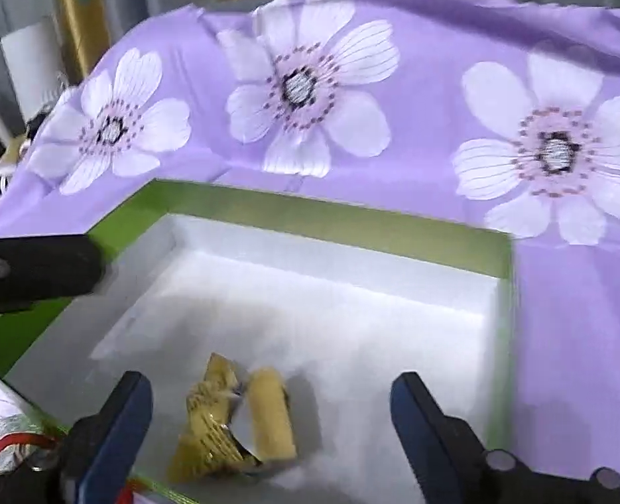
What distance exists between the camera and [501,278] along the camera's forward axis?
0.234 metres

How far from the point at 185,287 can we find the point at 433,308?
187 mm

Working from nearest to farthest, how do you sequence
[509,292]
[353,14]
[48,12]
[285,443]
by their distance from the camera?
[285,443] → [509,292] → [353,14] → [48,12]

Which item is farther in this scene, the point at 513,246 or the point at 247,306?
the point at 247,306

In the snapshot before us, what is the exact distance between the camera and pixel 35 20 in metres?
0.898

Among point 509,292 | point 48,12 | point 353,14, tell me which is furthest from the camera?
point 48,12

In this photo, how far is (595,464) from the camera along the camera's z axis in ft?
0.545

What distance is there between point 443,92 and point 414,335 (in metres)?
0.274

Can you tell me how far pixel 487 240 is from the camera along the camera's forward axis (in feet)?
0.764

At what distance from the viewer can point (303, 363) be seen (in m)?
0.248

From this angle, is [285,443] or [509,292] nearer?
[285,443]

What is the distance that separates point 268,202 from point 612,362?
0.880ft

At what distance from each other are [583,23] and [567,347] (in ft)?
1.031

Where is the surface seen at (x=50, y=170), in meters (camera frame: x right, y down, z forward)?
(-0.346, -0.115, 0.462)

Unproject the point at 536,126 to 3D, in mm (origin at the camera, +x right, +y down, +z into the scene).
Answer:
(241, -134, 368)

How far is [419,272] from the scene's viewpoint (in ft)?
0.875

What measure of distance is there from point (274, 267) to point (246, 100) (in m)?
0.247

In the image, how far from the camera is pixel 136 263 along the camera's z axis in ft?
0.987

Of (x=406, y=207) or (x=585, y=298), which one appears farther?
(x=406, y=207)

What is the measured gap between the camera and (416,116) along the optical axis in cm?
41.6

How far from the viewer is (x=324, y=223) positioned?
0.273 meters

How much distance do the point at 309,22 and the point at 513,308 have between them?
1.285 ft

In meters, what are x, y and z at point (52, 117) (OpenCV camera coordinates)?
(-0.386, -0.212, 0.505)
